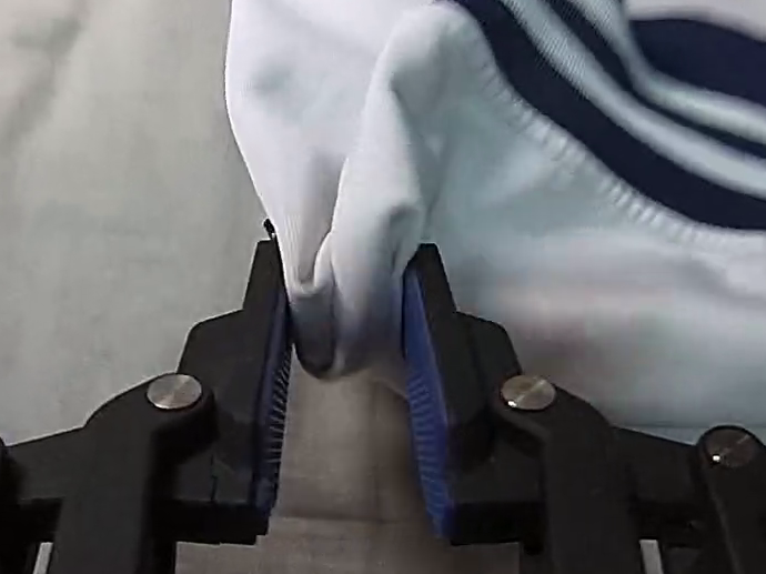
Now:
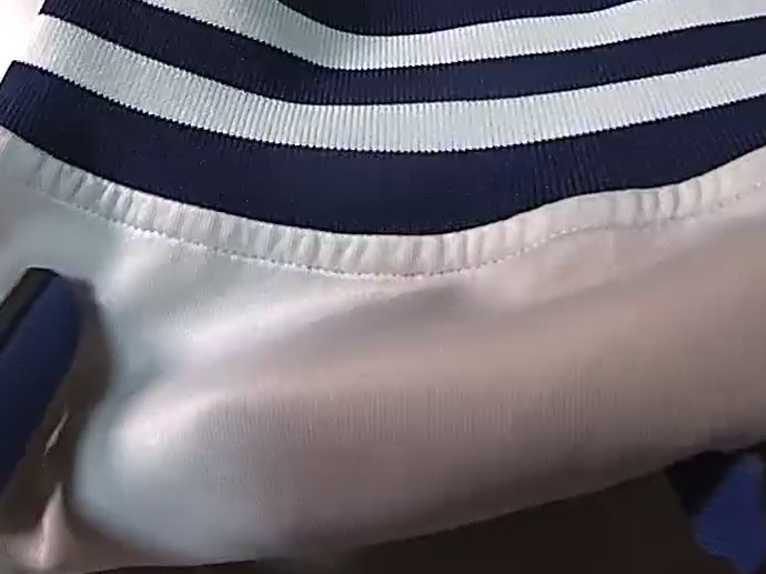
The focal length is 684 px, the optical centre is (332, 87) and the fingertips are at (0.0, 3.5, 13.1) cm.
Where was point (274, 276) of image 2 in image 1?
[605, 210]
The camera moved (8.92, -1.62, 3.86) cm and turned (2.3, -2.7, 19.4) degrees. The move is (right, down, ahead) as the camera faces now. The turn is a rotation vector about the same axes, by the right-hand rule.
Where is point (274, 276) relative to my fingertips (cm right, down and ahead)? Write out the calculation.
Match in image 1: (605, 210)
Lens distortion: significant, but it mostly cancels in the depth
Corrected for the turn = (605, 210) rotated by (-2.3, 2.7, -19.4) degrees = (675, 135)
Shift in x = 675 - 274 = 401 px
Pixels from centre = 675 - 332 = 343 px
Depth = (focal length · move right - pixels from centre · move ahead) / shift = (684 · 8.92 - 343 · 3.86) / 401 = (6101.28 - 1323.98) / 401 = 4777.3 / 401 = 11.9 cm
Right of the camera = (x - centre x) · depth / focal length = (274 - 332) · 11.9 / 684 = -1.0 cm
Down from the camera = (y - centre y) · depth / focal length = (276 - 87) · 11.9 / 684 = 3.3 cm
From the fingertips = (right, down, depth) - fingertips = (-1.0, 3.3, 11.9) - (0.0, 3.5, 13.1) = (-1.0, -0.2, -1.2) cm
Between the fingers? yes
